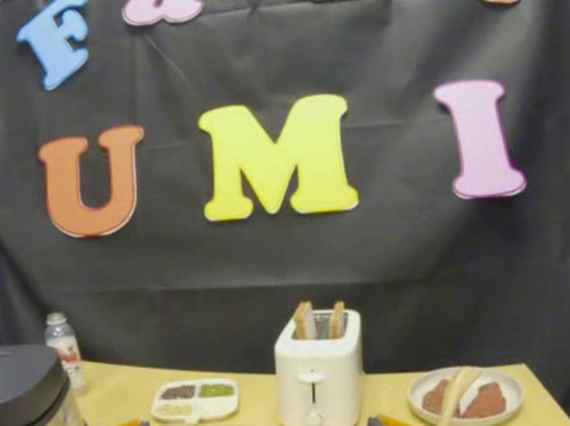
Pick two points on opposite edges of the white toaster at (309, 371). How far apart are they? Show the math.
Actual size ≈ 12.7 cm
Edges: (277, 372), (362, 370)
Size in pixels = √((362 − 277)² + (372 − 370)²) = 85 px
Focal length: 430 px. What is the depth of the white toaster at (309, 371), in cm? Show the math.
Distance from the camera = focal length × actual size ÷ size in pixels = 430 × 12.7 ÷ 85 = 64.2 cm
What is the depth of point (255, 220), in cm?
98.2
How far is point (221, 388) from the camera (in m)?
0.810
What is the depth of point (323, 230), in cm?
94.0
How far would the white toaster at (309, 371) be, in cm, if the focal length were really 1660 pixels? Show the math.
Distance from the camera = focal length × actual size ÷ size in pixels = 1660 × 12.7 ÷ 85 = 248.0 cm
